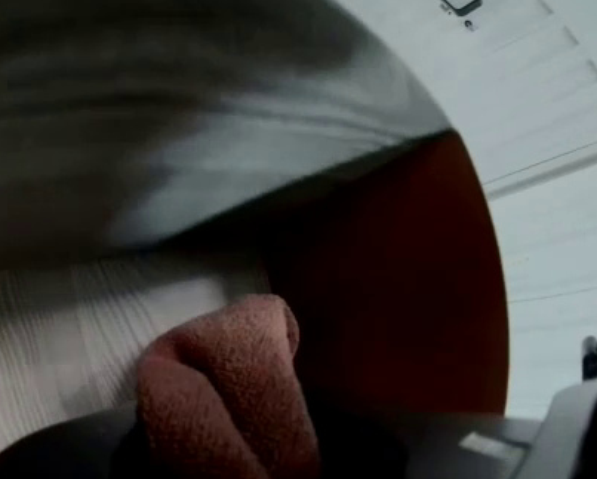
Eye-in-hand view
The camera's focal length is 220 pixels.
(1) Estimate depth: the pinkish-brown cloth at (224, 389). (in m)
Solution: 0.076m.
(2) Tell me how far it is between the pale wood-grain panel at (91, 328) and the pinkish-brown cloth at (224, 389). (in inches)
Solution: 3.1in.
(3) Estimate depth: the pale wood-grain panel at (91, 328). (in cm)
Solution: 7.9cm.
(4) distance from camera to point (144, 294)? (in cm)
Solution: 10.4cm.
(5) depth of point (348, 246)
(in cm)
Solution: 10.2cm.
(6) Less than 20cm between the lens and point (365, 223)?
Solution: Yes.
